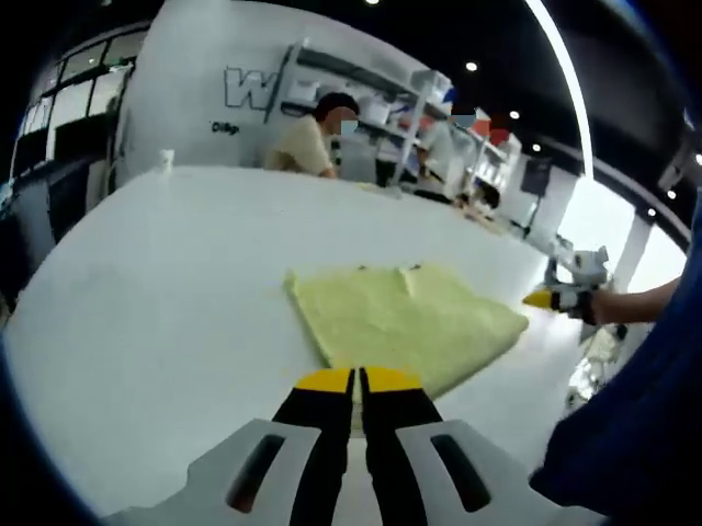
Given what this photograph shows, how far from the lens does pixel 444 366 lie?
0.231 metres

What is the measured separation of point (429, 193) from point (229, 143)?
217.7 centimetres

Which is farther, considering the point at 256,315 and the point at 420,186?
the point at 420,186

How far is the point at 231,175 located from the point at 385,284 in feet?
2.431

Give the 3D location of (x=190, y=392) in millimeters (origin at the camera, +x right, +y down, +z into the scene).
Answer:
(-132, 102, 129)

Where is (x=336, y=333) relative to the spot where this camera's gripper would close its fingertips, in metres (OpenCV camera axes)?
(-0.019, 0.022, 0.113)

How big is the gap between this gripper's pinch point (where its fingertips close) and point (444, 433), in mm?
77

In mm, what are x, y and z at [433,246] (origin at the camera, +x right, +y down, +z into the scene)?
(212, -51, 618)

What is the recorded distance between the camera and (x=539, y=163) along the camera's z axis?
1.509 meters

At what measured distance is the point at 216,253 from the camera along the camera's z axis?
11.96 inches

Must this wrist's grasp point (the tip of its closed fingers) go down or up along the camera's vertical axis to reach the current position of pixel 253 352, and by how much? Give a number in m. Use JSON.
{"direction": "down", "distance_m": 0.031}

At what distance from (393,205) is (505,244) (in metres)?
0.651

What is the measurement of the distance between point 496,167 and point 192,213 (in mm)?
4843

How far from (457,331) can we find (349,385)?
0.249 m

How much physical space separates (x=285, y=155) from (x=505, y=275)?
3.996 feet

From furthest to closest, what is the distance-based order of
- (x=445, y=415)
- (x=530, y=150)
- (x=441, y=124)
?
1. (x=530, y=150)
2. (x=441, y=124)
3. (x=445, y=415)

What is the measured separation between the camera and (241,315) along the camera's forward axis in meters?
0.225

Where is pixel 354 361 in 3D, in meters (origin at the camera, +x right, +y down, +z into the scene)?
(-0.002, 0.093, 0.211)

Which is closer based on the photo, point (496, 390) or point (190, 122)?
point (496, 390)

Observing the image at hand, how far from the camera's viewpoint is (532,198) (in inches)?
147.53

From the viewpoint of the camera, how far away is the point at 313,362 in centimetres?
20.3

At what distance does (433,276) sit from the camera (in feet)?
1.411

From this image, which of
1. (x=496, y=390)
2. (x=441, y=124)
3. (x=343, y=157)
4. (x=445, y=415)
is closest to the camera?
(x=445, y=415)

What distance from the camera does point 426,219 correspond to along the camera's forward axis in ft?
2.901

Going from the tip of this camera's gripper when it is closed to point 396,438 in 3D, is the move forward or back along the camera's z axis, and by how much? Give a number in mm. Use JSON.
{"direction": "back", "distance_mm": 70}

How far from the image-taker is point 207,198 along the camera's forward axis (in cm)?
48.0
